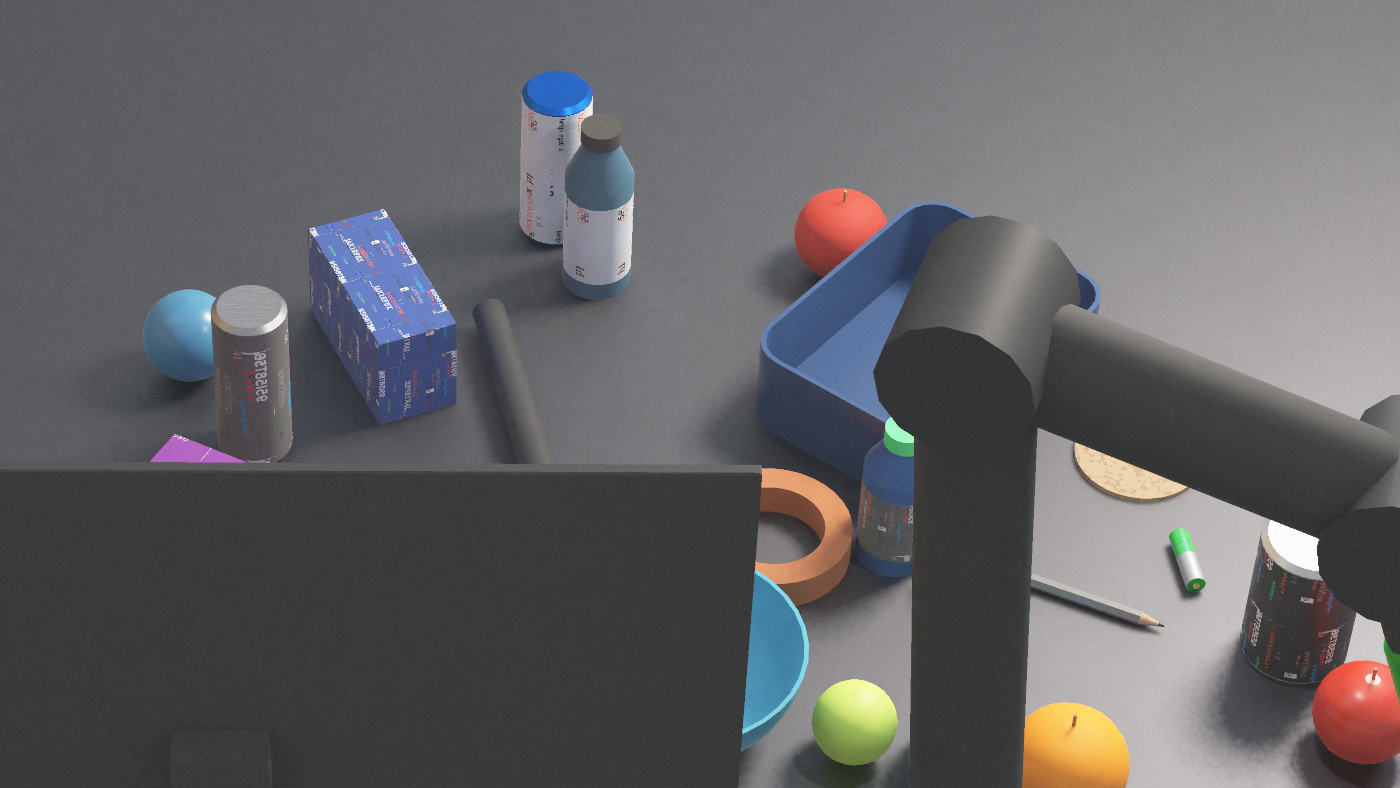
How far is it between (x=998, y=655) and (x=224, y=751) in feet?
1.489

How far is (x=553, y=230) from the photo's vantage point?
9.527ft

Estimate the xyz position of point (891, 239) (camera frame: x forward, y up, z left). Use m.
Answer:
(2.860, 0.116, -0.143)

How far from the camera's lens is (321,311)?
111.28 inches

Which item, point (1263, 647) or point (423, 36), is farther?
point (423, 36)

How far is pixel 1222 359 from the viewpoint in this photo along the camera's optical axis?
2858 millimetres

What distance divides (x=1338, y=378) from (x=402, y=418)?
69.6 cm

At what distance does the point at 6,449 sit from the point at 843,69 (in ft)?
2.536

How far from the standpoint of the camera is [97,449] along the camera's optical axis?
2735mm

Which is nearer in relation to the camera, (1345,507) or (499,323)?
(1345,507)

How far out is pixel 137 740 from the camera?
7.142 ft

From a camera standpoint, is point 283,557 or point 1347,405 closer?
point 283,557

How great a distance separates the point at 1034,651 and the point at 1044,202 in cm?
48.2

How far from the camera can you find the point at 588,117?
2.802m

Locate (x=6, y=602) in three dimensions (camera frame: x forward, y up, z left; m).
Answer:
(2.096, -0.114, 0.380)

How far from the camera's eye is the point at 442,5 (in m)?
3.133

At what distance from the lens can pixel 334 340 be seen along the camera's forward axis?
2.815 meters
